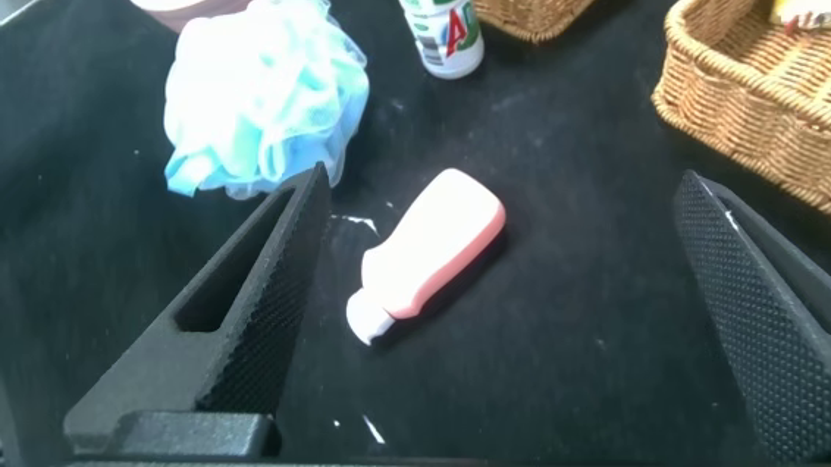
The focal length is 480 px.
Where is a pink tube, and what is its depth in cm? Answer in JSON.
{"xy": [430, 250], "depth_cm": 28.6}
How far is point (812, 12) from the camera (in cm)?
30.8
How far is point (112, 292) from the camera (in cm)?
35.7
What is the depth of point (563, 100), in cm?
34.8
